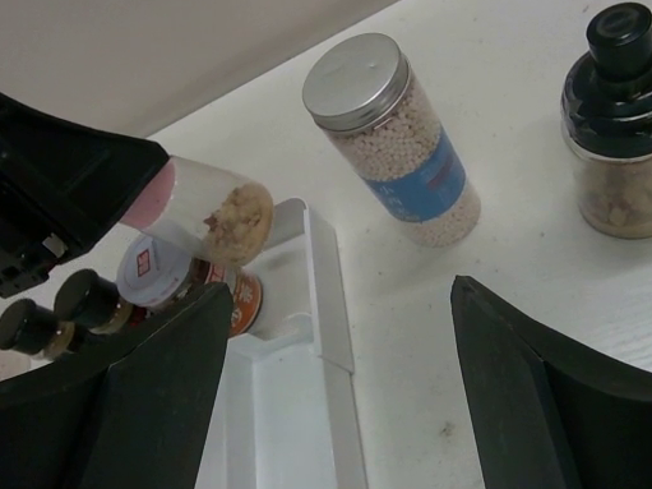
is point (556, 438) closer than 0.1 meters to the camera Yes
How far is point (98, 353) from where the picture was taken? 0.095 meters
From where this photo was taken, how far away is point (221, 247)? 0.324 meters
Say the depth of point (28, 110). 0.223 meters
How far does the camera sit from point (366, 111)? 0.245 meters
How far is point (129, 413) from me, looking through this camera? 0.089 meters
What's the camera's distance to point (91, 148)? 0.247 meters
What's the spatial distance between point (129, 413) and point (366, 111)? 0.190 meters
